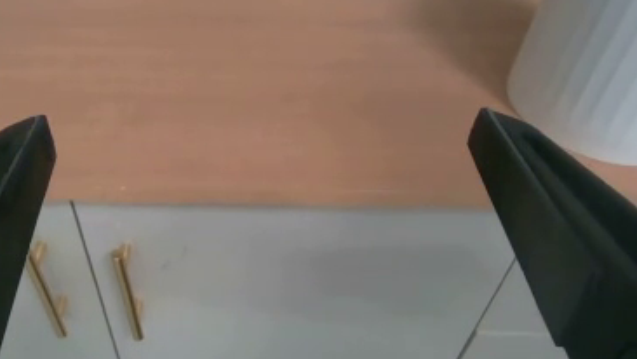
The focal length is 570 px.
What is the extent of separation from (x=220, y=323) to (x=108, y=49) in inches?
12.55

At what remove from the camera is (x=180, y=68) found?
545mm

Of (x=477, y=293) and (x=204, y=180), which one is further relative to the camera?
(x=477, y=293)

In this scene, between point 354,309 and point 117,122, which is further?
point 354,309

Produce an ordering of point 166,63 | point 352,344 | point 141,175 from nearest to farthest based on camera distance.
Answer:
1. point 141,175
2. point 166,63
3. point 352,344

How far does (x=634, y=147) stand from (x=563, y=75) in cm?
7.8

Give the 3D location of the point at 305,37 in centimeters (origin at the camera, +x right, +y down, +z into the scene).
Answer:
(-1.6, -15.2, 60.5)

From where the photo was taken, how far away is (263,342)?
0.666 metres

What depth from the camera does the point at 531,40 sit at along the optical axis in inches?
20.32

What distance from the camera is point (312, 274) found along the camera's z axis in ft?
1.816

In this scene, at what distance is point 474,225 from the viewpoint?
51.1 cm

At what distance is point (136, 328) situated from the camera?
0.582 metres

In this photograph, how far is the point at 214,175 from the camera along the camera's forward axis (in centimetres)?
44.7

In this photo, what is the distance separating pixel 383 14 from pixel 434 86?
0.137 metres

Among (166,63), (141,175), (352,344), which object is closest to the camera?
(141,175)

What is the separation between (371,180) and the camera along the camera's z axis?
1.517 ft

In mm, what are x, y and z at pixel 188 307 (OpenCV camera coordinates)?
(-139, 135, 593)

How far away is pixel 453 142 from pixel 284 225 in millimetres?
159

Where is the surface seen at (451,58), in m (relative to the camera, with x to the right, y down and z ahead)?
(0.131, -0.123, 0.599)

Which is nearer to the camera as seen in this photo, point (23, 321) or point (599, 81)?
point (599, 81)

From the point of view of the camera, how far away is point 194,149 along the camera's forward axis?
0.465 metres

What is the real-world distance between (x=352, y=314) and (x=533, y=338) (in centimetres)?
21.9

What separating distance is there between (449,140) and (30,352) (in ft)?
1.826
